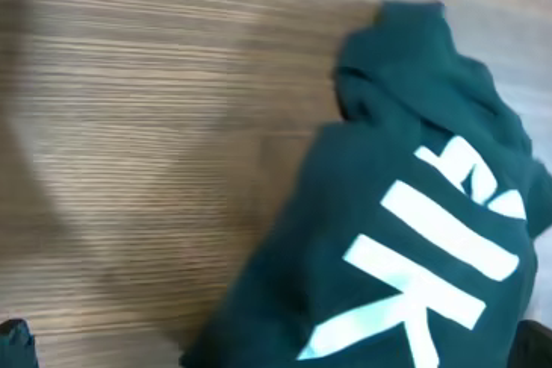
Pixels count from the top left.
the garment near (351,346) vertical misalignment, end effector frame = down by 91 mm
remaining end effector advance to the garment near (351,346) = 88 mm
the garment near (351,346) left-right relation to gripper = right
